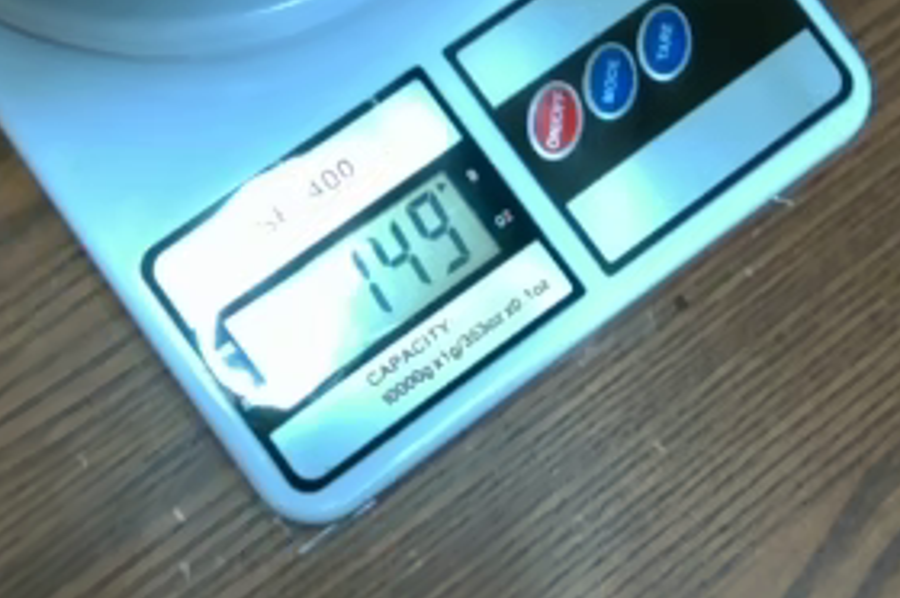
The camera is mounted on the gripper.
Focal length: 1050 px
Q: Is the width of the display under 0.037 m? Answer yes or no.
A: Yes.
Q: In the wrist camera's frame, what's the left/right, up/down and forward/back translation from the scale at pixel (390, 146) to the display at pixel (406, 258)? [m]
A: 0.003 to the right, 0.022 down, 0.002 back
